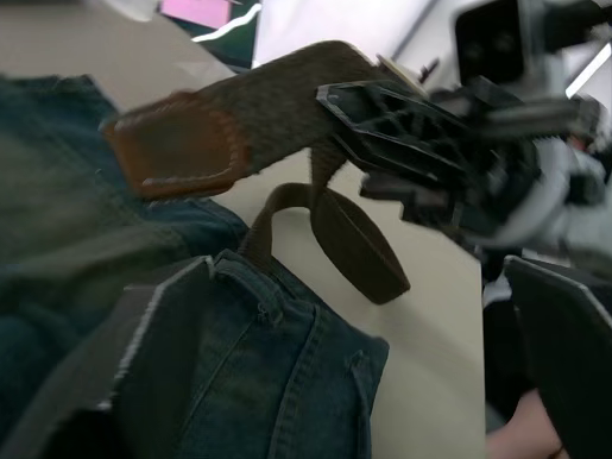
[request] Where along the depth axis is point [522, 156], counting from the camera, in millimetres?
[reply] 203 millimetres from the camera.
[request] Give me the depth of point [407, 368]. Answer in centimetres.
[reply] Point [407, 368] sits about 36.7 centimetres away.
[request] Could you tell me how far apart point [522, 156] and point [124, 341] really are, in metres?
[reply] My estimate is 0.188 metres.
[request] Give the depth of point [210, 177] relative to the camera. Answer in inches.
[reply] Looks like 6.1 inches.
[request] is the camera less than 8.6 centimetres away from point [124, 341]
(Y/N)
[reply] Y
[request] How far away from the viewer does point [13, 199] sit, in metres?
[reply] Its depth is about 0.266 metres.
